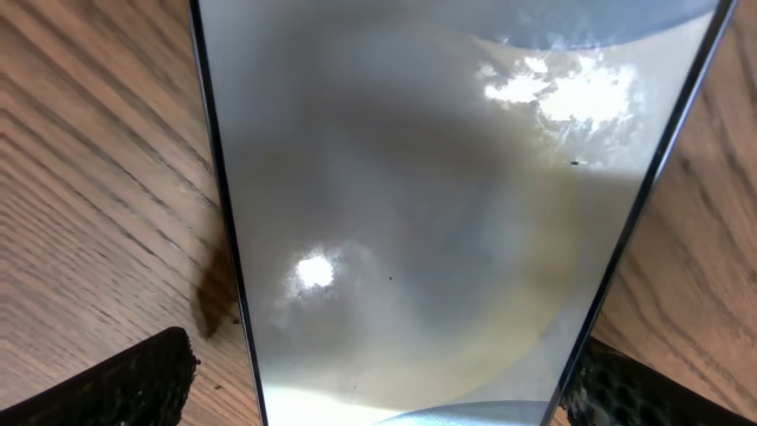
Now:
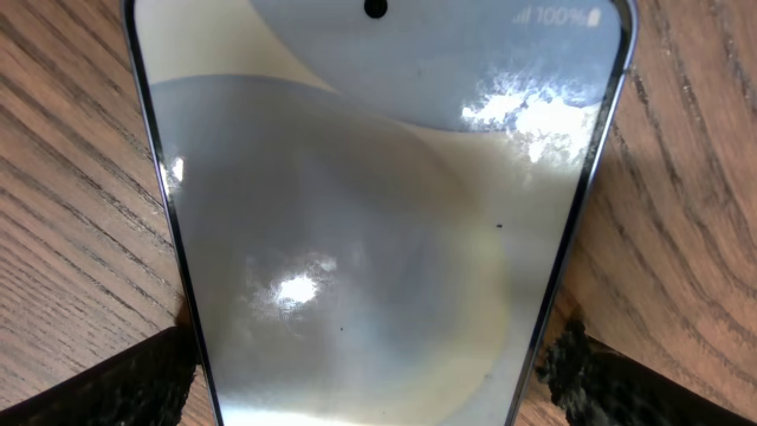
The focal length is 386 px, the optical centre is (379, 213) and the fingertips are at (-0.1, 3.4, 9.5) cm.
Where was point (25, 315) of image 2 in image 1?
[51, 261]
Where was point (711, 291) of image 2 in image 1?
out of view
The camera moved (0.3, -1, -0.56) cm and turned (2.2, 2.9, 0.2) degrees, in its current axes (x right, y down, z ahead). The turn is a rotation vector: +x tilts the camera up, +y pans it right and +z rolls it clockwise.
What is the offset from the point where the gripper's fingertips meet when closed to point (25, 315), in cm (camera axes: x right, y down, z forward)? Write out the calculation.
In image 1: (51, 261)
Lens distortion: small
Corrected for the turn = (51, 261) rotated by (-2.2, -2.9, -0.2) degrees = (14, 280)
Disparity in y = 280 - 315 = -35 px
Pixels from centre = 280 - 213 = 67 px
Depth = (focal length * move down - pixels from centre * move ahead) / disparity = (386 * (-1) - 67 * (-0.56)) / (-35) = (-386 - (-37.52)) / (-35) = -348.48 / (-35) = 10.0 cm
Right of the camera ~ -9.4 cm
Down from the camera ~ 2.7 cm
From the fingertips = (right, down, depth) - fingertips = (-9.4, 2.7, 10.0) - (-0.1, 3.4, 9.5) = (-9.3, -0.7, 0.5) cm
Would closing now pinch that exact spot? no
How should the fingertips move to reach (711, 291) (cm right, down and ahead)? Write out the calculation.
In image 1: out of view, so can't triangulate
Depth ~ 8.7 cm
Right of the camera ~ 7.6 cm
Down from the camera ~ 1.8 cm
From the fingertips = (right, down, depth) - fingertips = (7.6, 1.8, 8.7) - (-0.1, 3.4, 9.5) = (7.7, -1.6, -0.8) cm
Would closing now pinch that exact spot? no
